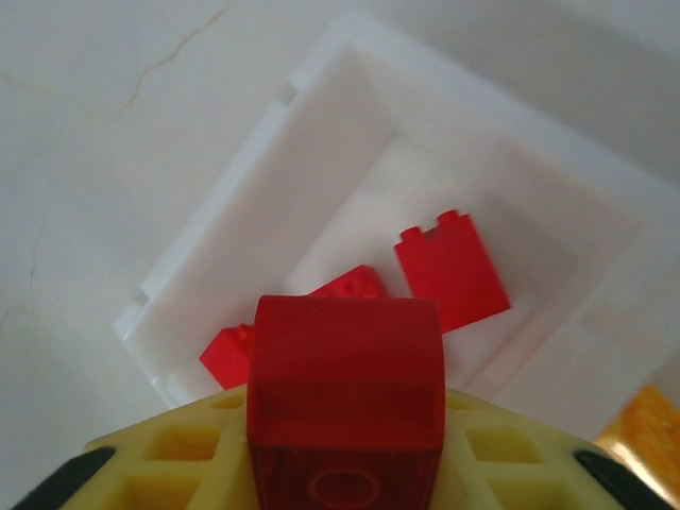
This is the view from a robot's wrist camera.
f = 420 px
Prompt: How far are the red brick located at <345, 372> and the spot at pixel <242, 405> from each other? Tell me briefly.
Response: Just about 2.6 cm.

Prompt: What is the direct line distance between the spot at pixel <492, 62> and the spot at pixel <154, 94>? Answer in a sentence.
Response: I'd say 19.9 cm.

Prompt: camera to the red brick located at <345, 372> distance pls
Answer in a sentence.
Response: It's about 6.6 cm away.

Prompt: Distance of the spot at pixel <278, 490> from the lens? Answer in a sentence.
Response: That's 7.3 cm.

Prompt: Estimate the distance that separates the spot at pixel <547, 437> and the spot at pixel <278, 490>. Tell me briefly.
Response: Just about 4.7 cm.

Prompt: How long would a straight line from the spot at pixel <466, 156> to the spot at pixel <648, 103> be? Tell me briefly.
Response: ~8.5 cm

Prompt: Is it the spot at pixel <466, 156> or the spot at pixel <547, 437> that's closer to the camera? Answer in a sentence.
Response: It's the spot at pixel <547, 437>.

